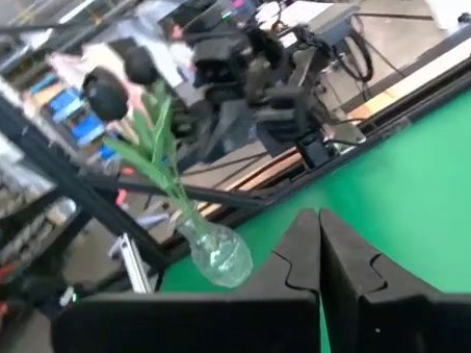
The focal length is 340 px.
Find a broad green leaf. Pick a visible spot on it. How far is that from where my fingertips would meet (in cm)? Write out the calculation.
Where the fingertips would meet: at (317, 224), depth ≈ 10.9 cm
Broad green leaf: at (152, 171), depth ≈ 38.0 cm
Ahead = object depth - fingertip depth = 38.0 - 10.9 = 27.1 cm
Right of the fingertips ≈ -16.1 cm
Down from the fingertips ≈ -1.4 cm
Distance = √(ahead² + right² + down²) = √(27.1² + (-16.1)² + (-1.4)²) = 31.6 cm
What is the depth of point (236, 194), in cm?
59.6
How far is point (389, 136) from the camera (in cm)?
57.1
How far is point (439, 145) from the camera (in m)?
0.487
